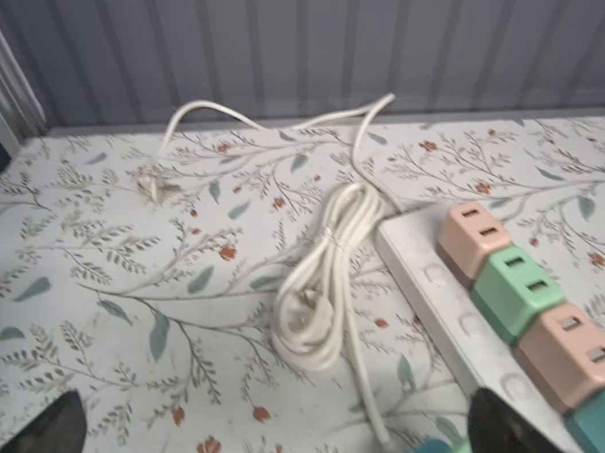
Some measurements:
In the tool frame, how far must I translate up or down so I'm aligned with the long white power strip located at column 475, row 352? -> Down 12 cm.
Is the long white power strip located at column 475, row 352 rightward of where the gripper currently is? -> yes
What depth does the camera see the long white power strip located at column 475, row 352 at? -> Approximately 25 cm.
